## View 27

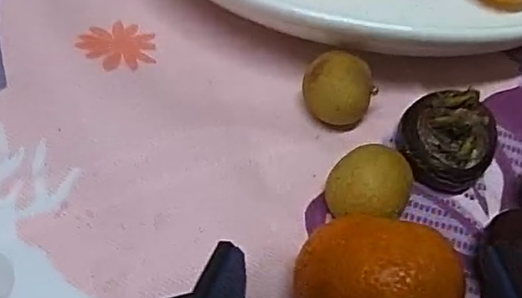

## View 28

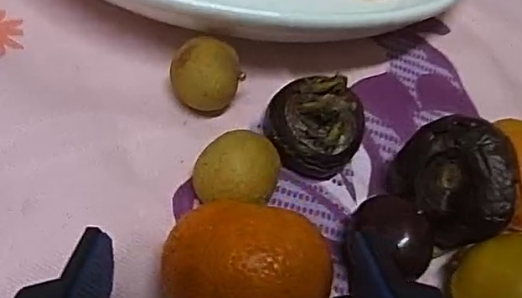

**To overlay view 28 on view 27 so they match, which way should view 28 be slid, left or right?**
right

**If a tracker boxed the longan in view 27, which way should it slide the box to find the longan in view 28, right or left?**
left

